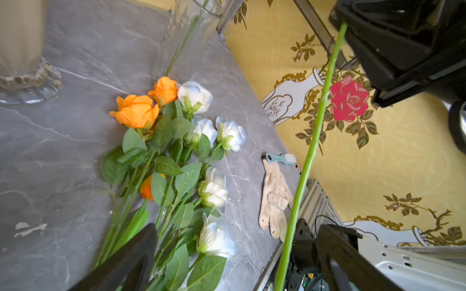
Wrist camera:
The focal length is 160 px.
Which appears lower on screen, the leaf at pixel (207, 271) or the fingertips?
The leaf at pixel (207, 271) is lower in the image.
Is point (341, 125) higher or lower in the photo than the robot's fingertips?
In the photo, point (341, 125) appears higher than the robot's fingertips.
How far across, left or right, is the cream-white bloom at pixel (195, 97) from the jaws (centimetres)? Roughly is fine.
Close to 8 centimetres to the left.
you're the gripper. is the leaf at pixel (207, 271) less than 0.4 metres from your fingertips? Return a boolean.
True
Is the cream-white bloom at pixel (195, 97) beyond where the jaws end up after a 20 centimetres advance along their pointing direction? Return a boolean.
True
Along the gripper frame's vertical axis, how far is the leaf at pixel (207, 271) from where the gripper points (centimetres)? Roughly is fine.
Go 17 centimetres down.
